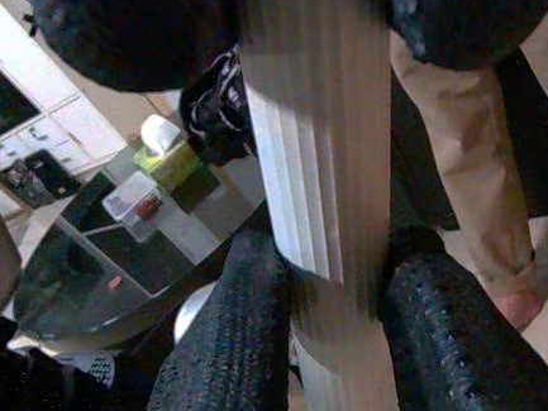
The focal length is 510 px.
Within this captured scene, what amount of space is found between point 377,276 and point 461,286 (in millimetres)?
19

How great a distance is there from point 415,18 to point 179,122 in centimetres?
115.4

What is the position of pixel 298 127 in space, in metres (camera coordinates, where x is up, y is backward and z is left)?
(0.011, -0.067, -0.003)

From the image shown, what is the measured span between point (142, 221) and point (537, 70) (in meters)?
0.762

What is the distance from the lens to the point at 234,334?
66 mm

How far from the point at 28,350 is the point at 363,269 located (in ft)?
0.642

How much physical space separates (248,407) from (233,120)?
98.4 centimetres

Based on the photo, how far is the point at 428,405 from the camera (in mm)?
63

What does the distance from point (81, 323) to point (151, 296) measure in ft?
0.532

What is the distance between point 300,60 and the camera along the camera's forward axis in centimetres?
6.2

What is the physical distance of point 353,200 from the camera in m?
0.076

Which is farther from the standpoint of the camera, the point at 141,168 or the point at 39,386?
the point at 141,168

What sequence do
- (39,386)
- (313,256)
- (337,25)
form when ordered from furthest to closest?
(39,386), (313,256), (337,25)

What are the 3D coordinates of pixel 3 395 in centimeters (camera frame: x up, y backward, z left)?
(-7.0, -19.3, 10.0)

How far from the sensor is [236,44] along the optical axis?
6.7cm

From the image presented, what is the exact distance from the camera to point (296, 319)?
0.330ft

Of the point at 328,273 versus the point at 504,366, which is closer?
the point at 504,366

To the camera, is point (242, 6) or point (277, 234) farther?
point (277, 234)

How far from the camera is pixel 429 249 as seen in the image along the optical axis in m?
0.089

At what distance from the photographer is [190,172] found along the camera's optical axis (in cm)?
106.1

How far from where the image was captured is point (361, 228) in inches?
3.14

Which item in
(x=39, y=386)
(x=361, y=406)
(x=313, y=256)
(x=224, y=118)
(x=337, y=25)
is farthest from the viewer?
(x=224, y=118)

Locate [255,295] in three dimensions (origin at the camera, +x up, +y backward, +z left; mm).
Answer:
(-13, -76, 3)
